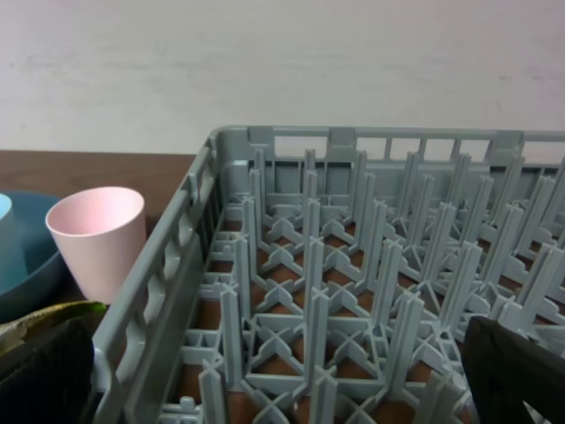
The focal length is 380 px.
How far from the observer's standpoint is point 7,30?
0.540m

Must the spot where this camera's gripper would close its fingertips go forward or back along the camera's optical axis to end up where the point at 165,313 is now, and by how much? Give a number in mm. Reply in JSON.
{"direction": "forward", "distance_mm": 153}

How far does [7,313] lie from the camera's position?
0.282m

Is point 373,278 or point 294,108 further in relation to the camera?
point 294,108

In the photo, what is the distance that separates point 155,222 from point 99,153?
25.7cm

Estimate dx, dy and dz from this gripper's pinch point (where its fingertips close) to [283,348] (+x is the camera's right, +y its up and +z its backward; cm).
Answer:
(0.4, -6.4, -18.1)

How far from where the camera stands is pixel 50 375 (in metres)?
0.076

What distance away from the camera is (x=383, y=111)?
567 millimetres

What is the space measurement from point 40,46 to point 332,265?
53.6cm

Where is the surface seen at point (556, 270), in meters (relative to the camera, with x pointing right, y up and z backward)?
(0.190, -0.041, -0.270)

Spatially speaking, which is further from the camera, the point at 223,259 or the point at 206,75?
the point at 206,75

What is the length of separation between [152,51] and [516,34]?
0.496 metres

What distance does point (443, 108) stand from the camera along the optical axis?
0.559 meters

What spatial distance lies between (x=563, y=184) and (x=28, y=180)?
67.1 centimetres

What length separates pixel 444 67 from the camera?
53.1 centimetres

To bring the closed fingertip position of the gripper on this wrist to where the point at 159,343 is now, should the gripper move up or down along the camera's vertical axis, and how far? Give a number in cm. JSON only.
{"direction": "down", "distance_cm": 4.8}

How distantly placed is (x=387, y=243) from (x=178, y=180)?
1.159 feet

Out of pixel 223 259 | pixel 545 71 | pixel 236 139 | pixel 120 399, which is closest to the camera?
pixel 120 399

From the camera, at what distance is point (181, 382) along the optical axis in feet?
0.873

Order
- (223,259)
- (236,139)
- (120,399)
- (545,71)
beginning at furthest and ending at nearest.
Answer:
(545,71) > (236,139) > (223,259) > (120,399)

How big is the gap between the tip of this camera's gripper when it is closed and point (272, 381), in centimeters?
17.6

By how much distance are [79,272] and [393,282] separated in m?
0.243

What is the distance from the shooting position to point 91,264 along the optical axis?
0.288m

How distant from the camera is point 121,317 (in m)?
0.193

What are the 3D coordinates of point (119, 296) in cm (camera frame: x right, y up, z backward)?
(-8.8, -4.5, -20.3)

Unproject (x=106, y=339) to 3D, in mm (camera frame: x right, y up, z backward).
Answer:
(-83, -61, -178)

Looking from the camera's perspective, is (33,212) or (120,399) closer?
(120,399)
